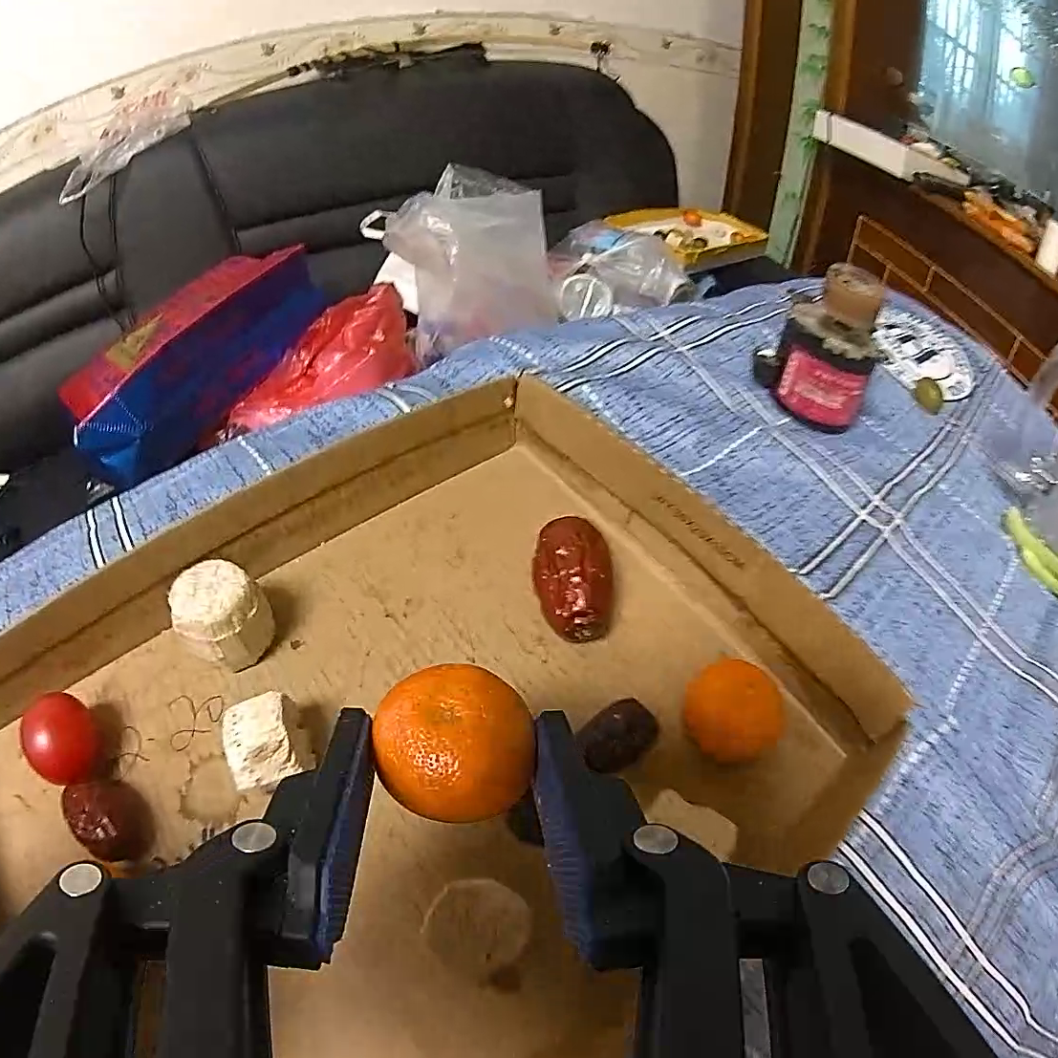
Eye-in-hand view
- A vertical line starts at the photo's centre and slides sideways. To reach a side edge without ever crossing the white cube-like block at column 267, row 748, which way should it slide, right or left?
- Right.
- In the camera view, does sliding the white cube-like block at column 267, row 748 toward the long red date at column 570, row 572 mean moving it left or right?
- Right.
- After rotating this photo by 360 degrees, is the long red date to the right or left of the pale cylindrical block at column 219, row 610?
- Right.
